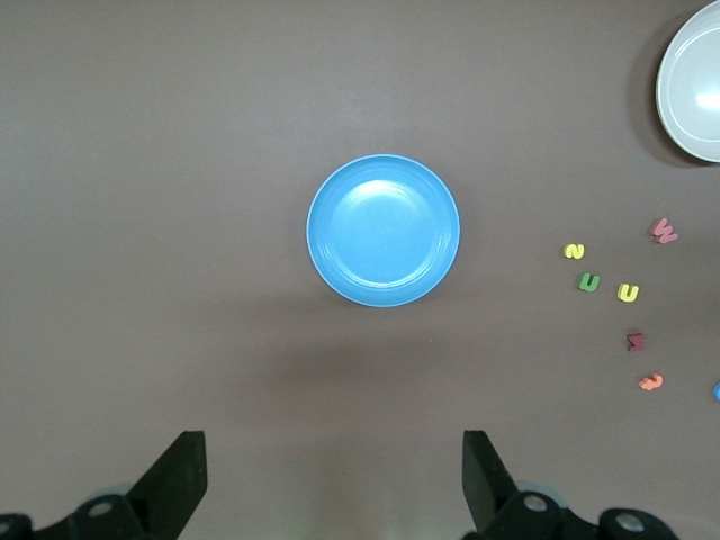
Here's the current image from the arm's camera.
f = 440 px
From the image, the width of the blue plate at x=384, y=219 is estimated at 19.8 centimetres.
